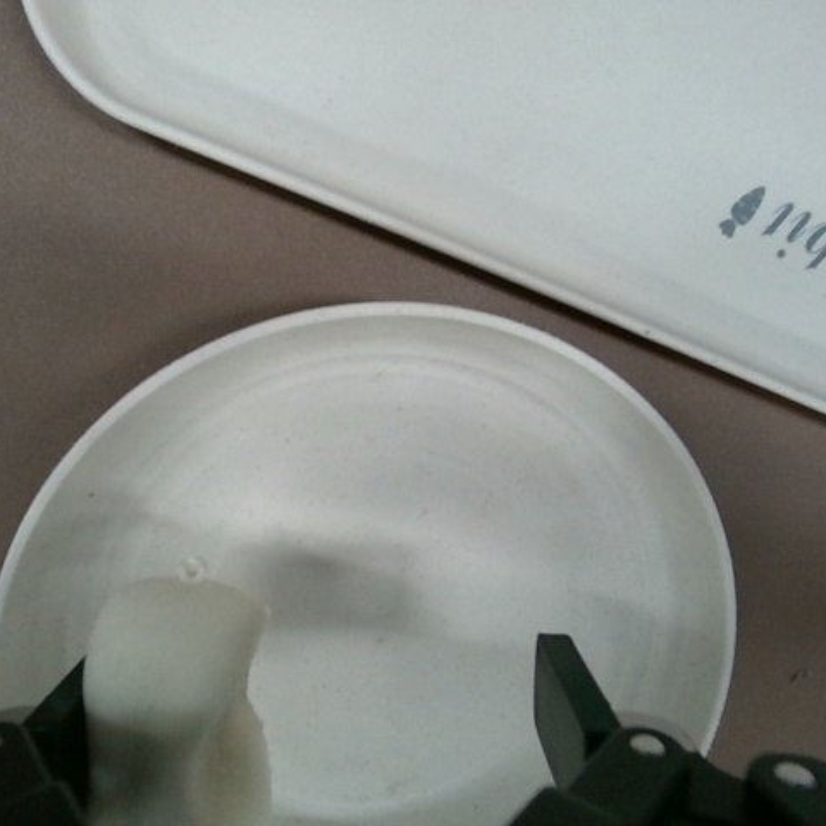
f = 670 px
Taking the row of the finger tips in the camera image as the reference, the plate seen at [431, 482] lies above it.
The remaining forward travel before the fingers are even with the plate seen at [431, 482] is 2.6 centimetres.
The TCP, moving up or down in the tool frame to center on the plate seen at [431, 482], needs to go 4.3 centimetres up.
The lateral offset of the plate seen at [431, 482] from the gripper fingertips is 2.4 centimetres right.
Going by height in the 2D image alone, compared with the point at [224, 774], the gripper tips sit higher.
